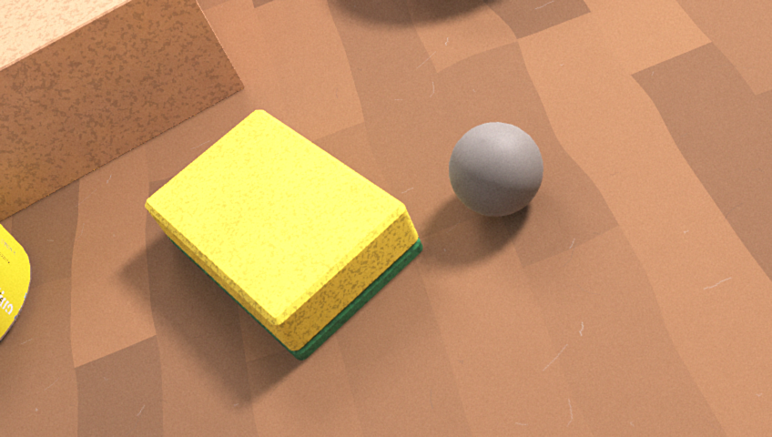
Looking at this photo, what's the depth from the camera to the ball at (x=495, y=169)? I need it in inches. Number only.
14
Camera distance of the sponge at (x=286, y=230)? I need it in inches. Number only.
14
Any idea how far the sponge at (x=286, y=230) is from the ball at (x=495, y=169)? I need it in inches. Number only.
3
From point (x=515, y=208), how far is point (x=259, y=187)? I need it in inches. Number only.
4
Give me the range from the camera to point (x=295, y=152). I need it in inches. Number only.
15
